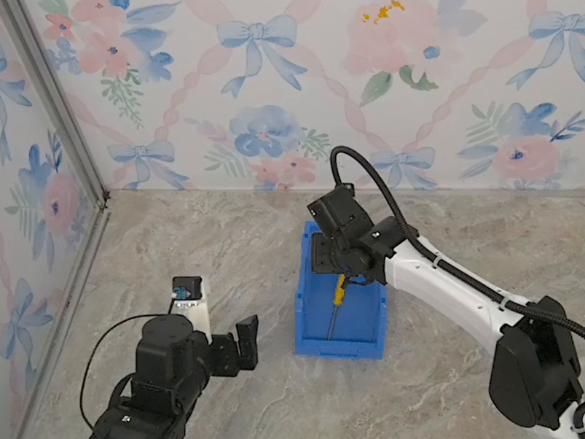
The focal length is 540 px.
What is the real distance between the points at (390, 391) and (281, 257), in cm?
35.3
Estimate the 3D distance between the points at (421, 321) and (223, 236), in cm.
45.0
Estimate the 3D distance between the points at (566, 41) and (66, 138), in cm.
97.7
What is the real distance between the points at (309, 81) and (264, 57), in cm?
9.7
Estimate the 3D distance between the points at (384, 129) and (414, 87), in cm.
10.7
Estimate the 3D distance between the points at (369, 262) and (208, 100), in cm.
56.8
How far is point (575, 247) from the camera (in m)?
1.131
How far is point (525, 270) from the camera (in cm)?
109.2
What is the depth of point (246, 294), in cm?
105.8
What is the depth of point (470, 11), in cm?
94.0
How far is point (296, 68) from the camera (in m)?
1.027
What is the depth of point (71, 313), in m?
1.054
